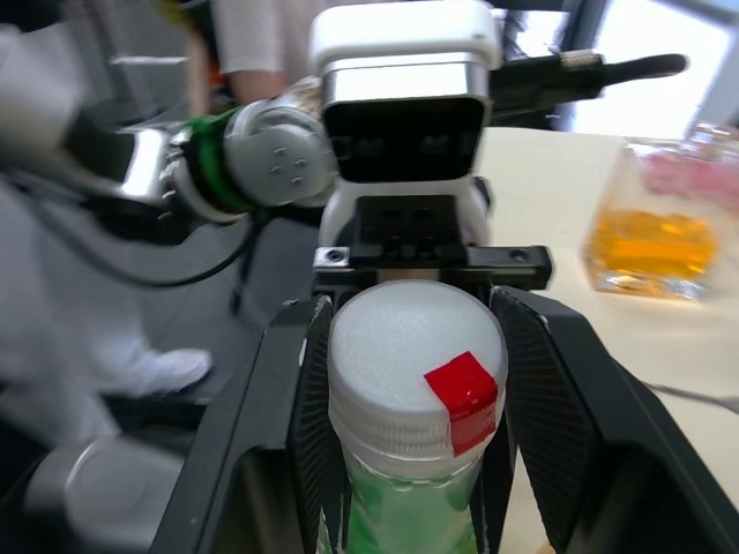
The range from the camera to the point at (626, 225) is 351mm.
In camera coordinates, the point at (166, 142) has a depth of 284mm.
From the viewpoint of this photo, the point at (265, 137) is 245mm away.
